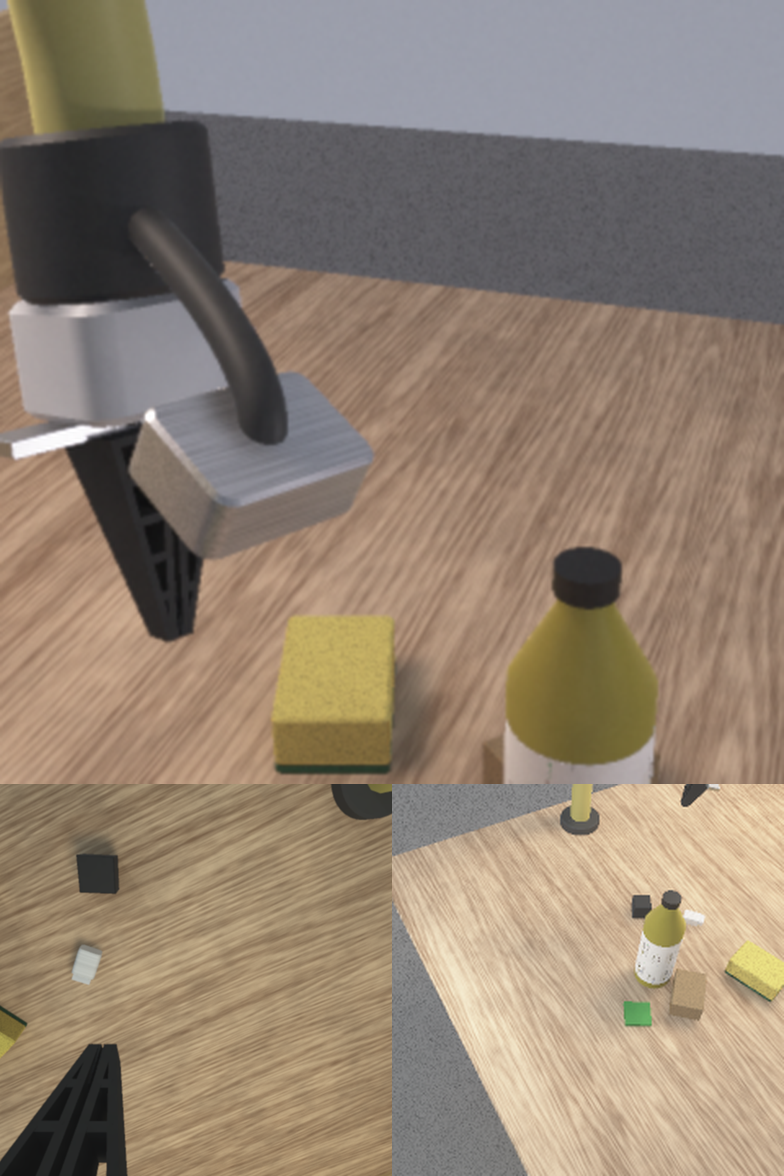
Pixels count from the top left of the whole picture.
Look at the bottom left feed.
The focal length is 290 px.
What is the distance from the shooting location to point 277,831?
0.308 m

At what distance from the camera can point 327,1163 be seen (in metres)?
0.583

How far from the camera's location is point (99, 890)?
27.7 cm

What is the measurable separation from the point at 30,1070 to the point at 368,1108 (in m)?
0.558

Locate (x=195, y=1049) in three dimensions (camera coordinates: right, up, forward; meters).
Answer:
(-0.001, -0.100, 0.420)

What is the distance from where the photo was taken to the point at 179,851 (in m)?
0.304

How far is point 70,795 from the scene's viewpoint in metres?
0.269

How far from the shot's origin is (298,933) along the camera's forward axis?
36.4cm

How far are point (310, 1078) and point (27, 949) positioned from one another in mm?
449

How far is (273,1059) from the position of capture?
0.449 metres

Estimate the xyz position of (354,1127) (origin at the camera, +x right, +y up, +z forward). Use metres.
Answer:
(0.288, -0.269, 0.546)

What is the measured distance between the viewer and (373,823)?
1.047ft

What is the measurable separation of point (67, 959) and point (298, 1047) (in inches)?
13.73

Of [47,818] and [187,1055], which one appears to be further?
[187,1055]

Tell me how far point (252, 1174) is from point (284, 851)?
56.9 cm

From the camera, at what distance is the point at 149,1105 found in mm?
454

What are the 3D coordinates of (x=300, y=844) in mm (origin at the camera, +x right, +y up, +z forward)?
(116, 151, 318)

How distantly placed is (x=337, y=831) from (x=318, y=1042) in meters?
0.292

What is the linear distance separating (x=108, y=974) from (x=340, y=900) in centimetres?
29.8

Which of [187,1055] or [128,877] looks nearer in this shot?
[128,877]
